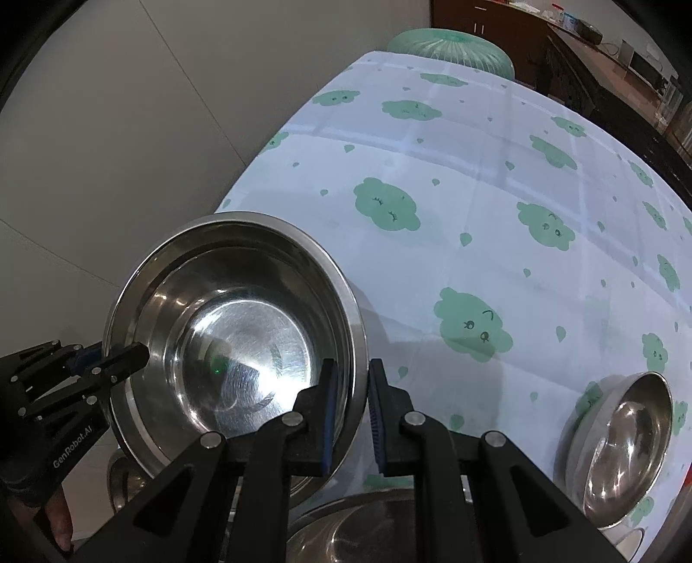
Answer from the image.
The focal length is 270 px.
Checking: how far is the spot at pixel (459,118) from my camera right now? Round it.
10 inches.
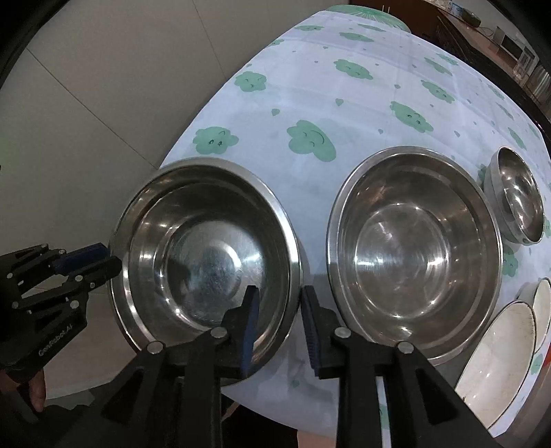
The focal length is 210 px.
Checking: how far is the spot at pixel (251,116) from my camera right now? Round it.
9 inches.
